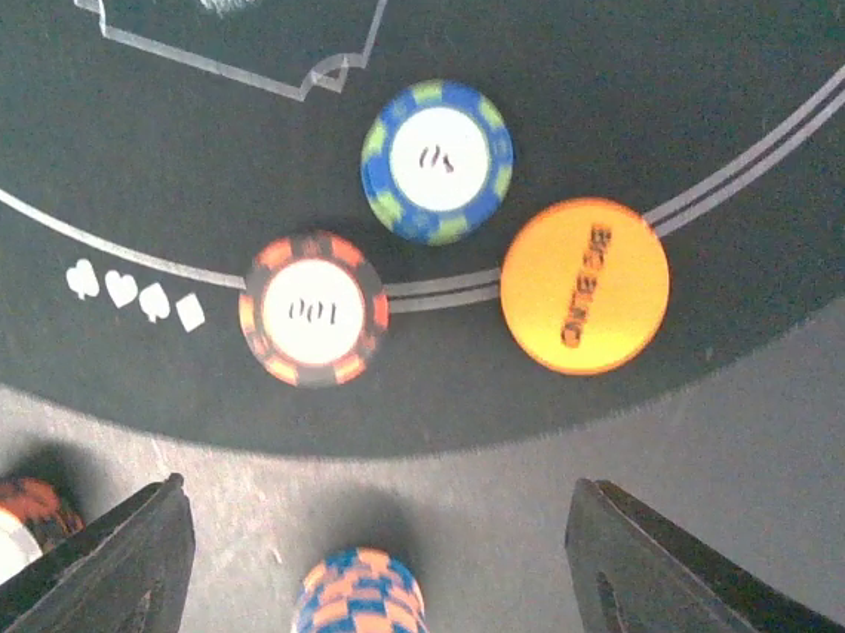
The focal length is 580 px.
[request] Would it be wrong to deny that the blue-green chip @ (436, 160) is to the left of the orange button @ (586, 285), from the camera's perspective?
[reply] Yes
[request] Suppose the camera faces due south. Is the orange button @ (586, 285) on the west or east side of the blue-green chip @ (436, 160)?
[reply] West
